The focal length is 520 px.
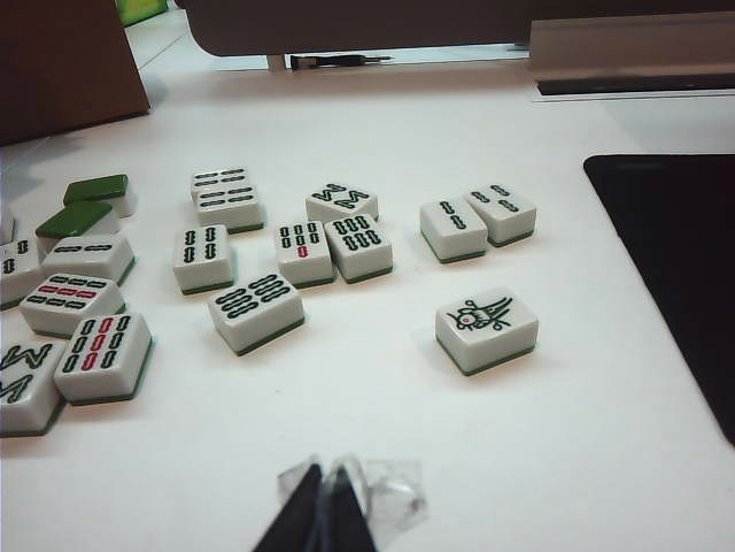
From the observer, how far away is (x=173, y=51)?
0.806m

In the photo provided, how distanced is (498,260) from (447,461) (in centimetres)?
15.3

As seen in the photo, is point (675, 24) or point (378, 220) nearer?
point (378, 220)

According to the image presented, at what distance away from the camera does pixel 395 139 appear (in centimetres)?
50.0

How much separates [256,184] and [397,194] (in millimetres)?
123

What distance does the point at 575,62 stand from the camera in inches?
24.62

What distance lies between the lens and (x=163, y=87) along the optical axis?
66.7 centimetres

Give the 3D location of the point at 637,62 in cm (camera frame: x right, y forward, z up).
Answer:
(30.9, 62.2, 25.4)

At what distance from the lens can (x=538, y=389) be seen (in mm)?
255

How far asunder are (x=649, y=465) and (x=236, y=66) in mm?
696

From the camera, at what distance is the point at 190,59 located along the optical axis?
0.764 metres

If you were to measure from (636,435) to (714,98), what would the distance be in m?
0.459

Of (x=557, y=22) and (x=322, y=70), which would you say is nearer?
(x=557, y=22)

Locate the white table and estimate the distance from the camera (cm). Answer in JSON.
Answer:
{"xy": [574, 461], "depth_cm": 22.4}

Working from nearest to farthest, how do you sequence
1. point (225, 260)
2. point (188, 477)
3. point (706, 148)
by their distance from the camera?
point (188, 477)
point (225, 260)
point (706, 148)

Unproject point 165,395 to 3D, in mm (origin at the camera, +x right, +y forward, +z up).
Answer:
(-107, 266, -60)

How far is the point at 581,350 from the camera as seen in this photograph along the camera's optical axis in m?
0.273

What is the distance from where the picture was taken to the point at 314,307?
31.3 centimetres
